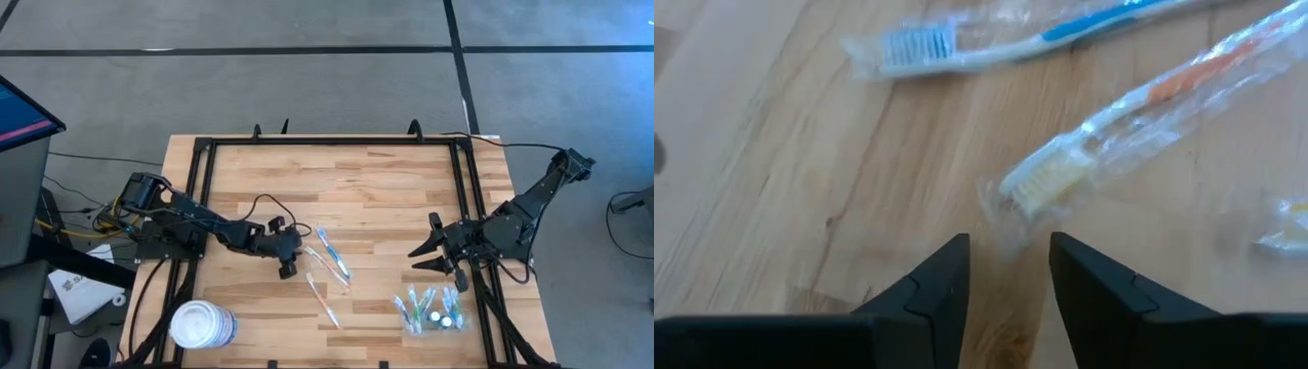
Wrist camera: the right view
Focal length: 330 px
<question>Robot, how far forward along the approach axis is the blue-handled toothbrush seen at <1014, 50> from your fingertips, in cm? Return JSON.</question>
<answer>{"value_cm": 5.1}</answer>
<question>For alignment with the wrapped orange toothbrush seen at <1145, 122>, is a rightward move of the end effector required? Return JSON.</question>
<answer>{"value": true}</answer>
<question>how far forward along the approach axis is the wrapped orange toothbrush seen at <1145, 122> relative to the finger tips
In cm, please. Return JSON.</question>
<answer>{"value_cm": 3.4}</answer>
